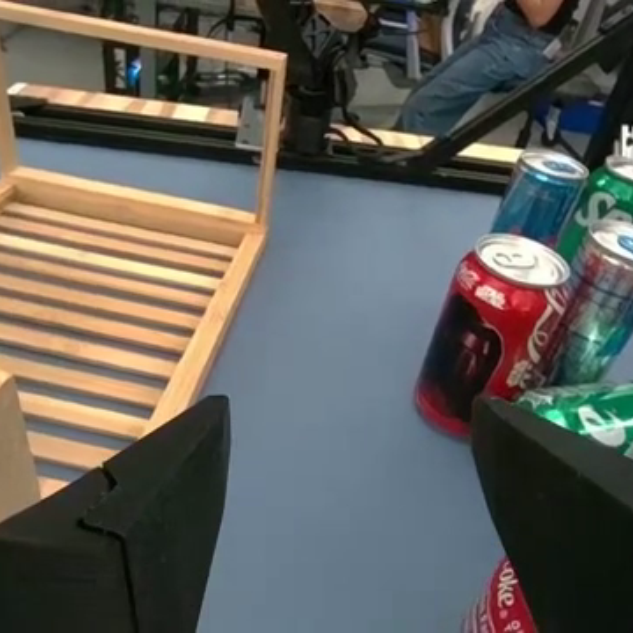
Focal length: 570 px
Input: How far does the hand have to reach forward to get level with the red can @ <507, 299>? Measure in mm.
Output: Approx. 202 millimetres
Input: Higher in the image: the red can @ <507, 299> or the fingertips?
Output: The red can @ <507, 299>
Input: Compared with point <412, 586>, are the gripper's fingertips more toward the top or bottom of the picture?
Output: Top
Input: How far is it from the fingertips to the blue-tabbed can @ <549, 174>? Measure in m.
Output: Approx. 0.369 metres
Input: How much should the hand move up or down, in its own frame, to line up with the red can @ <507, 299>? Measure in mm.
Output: 41 millimetres down
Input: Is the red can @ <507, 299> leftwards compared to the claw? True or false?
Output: False
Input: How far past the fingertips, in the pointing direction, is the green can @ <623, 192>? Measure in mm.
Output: Approx. 366 millimetres
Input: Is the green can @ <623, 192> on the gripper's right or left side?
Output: Right
